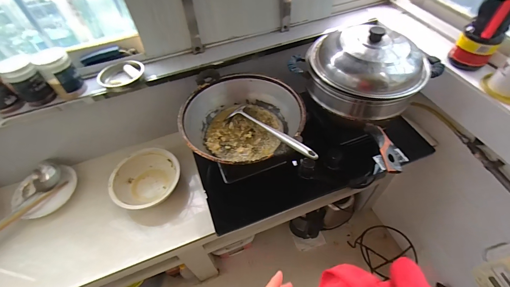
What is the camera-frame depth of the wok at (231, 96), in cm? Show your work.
Edges: (177, 118), (306, 118)
Real size across the view ~ 38.5 cm
Size in pixels = 306 - 177 = 129 px
Focal length ~ 270 px
Depth = focal length * real size / size in pixels = 270 * 38.5 / 129 = 80.6 cm
